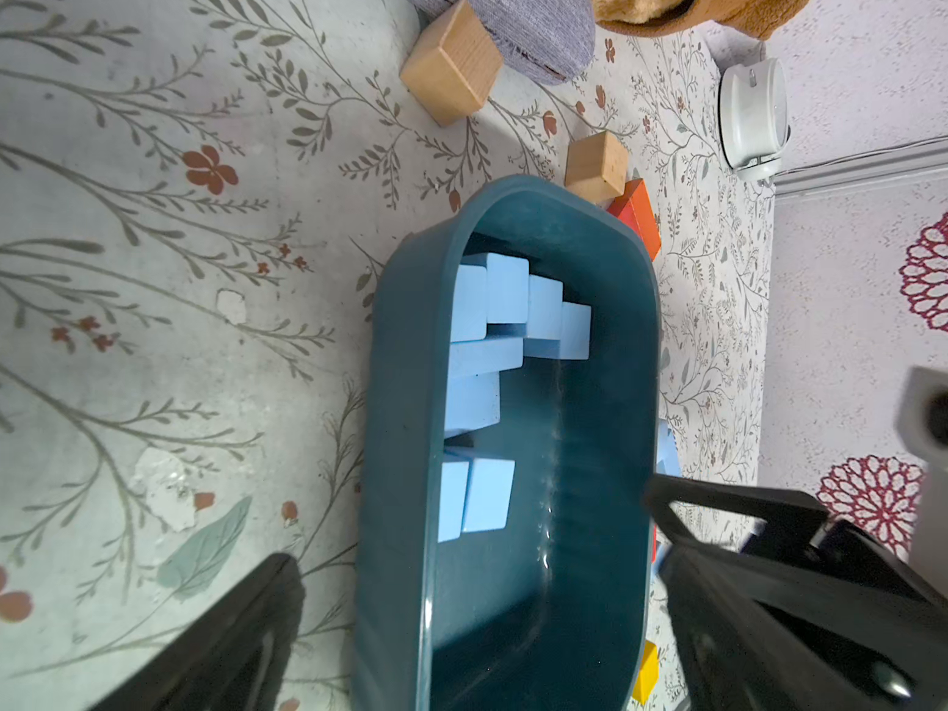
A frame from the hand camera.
Need to move the gripper away from the cube at <455, 61> — which way sideways should it go?
right
what move in the camera's directions, left/right, up/down and forward/back, gets the cube at <455, 61> to where the dark teal tray at <499, 620> is?
20 mm right, 255 mm down, 57 mm forward
If the gripper's fingertips can travel only 47 mm, is the small blue block at <470, 274> within reach? Reply YES or NO.
NO
